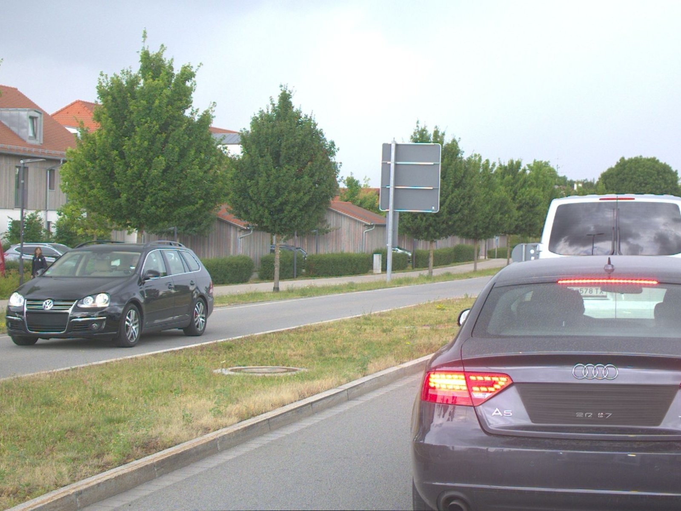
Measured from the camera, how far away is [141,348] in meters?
19.7

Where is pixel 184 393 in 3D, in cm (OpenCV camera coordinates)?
(-141, 124, 1315)

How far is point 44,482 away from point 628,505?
376 centimetres

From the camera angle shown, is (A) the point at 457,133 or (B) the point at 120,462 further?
(A) the point at 457,133

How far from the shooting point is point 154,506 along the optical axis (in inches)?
326

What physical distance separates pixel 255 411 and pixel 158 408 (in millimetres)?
1084

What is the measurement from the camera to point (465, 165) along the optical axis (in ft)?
236

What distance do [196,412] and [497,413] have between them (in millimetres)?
5769

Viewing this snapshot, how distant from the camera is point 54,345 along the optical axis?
20.2m

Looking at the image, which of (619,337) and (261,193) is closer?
(619,337)

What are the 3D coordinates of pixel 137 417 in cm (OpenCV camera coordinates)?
(-157, 125, 1129)

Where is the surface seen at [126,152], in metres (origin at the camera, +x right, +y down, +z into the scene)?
(-5.56, -2.67, 37.79)

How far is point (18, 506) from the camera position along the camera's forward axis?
7.80 m

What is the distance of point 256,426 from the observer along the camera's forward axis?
35.9ft

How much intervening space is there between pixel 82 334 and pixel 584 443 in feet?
46.1

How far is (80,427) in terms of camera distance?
10852 millimetres

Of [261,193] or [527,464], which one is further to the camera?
[261,193]

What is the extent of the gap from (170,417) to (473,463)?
5.38 meters

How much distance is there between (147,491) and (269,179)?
41152mm

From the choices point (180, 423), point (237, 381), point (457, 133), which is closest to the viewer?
point (180, 423)

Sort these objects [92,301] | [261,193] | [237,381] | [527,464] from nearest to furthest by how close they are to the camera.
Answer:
[527,464]
[237,381]
[92,301]
[261,193]

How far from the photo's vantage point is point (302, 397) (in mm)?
12376

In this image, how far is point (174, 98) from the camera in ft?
125
